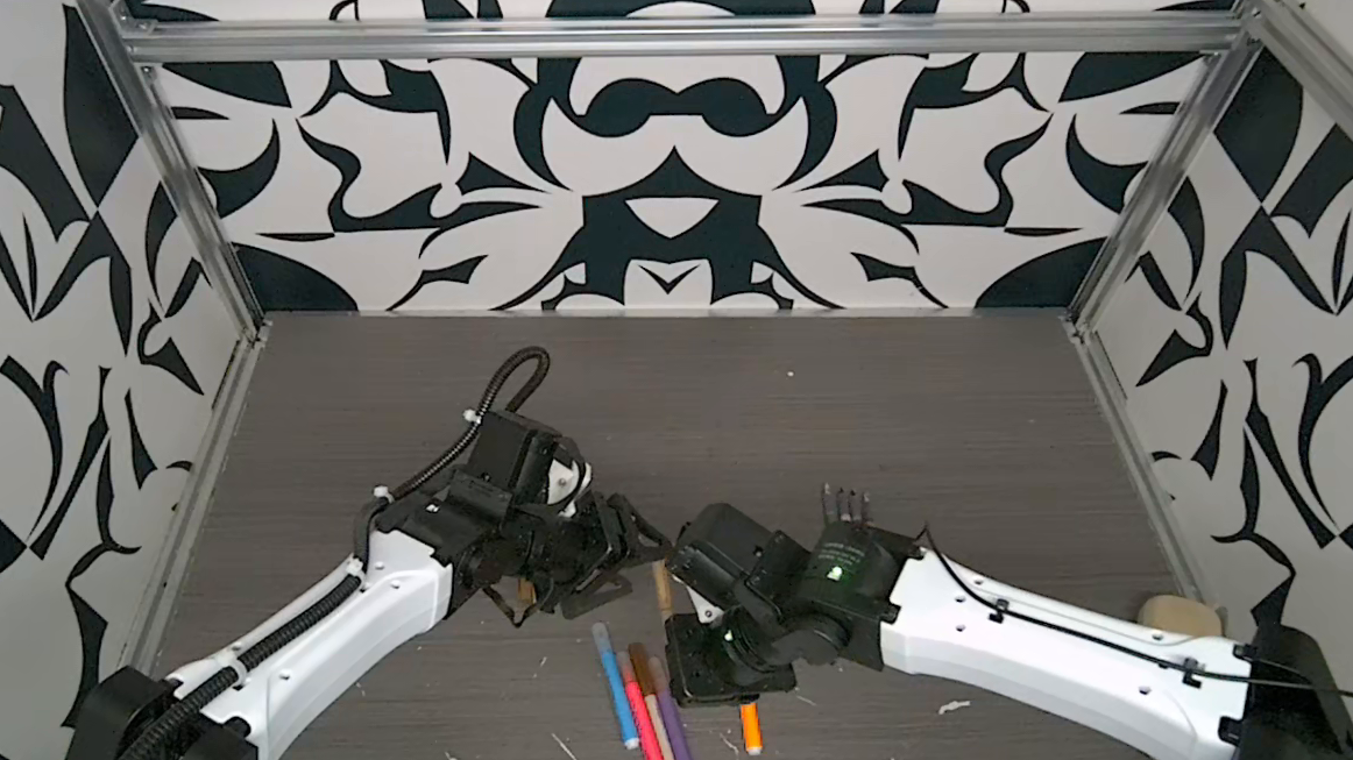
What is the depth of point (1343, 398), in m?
0.834
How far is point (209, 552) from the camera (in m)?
1.010
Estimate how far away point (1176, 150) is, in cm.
104.7
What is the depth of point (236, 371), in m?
1.235
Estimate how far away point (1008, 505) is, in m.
1.050
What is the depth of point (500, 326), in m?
1.251
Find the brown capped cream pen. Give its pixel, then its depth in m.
(639, 654), 0.916 m
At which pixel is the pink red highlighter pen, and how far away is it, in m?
(651, 748), 0.848 m
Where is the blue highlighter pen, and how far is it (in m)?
(629, 737), 0.857 m
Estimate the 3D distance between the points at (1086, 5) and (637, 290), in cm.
62.6
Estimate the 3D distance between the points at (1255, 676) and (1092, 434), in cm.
76.6
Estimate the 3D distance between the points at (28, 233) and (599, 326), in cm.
68.0
